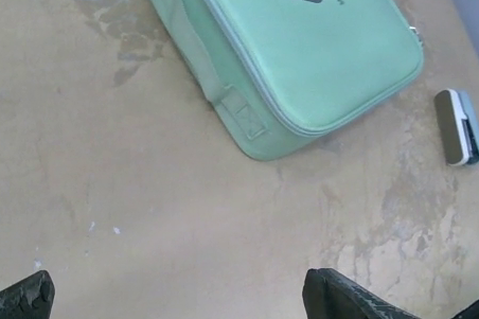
In which direction and by how much should the end effector translate sideways to align with the case seen at (296, 39)? 3.4 inches to the right
Is the case seen at (296, 39) beyond where the jaws end up after a 20 inches advance along their pointing direction? (Y/N) N
